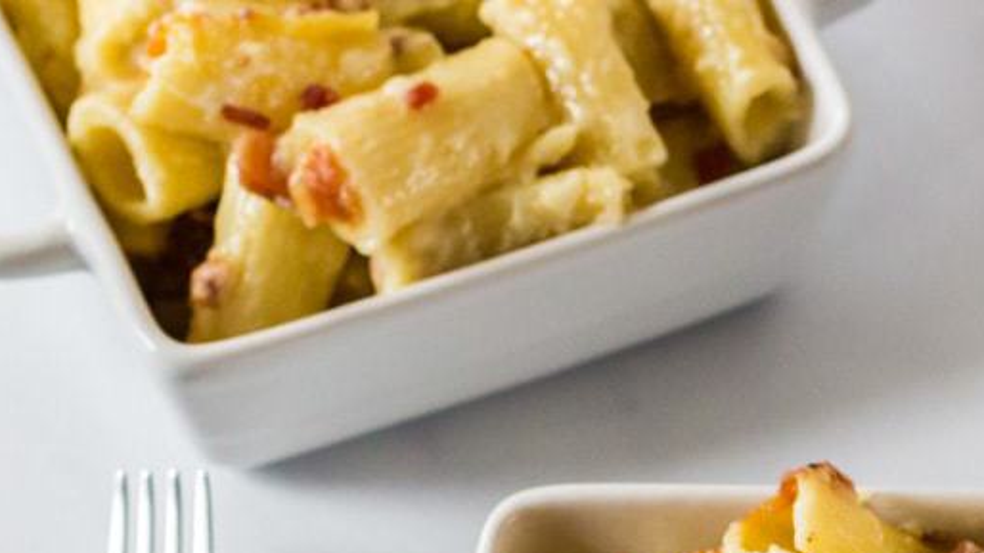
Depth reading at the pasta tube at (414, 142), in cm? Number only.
62.4
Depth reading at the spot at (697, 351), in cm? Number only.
67.6
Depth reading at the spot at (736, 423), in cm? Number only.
66.7
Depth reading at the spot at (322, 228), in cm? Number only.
63.1
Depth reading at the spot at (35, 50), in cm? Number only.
66.1
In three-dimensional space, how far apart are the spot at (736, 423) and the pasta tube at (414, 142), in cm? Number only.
7.7
